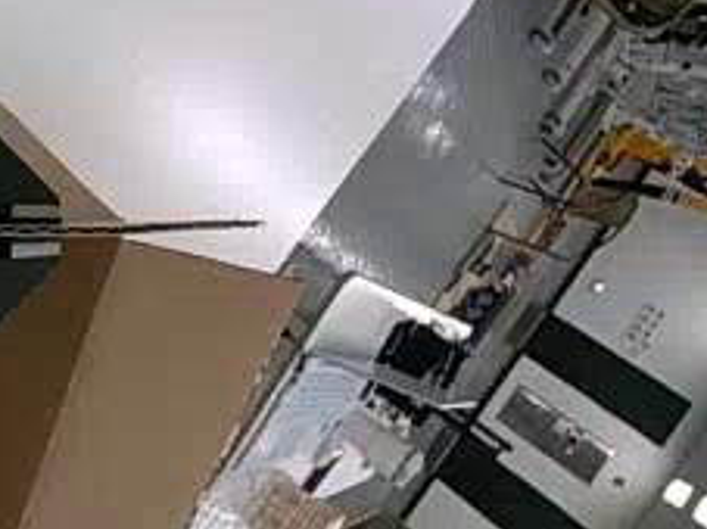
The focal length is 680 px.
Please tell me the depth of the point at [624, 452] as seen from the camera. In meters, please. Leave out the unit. 9.161
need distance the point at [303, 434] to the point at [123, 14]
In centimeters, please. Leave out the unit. 107.3
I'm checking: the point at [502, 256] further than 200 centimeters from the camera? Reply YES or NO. YES
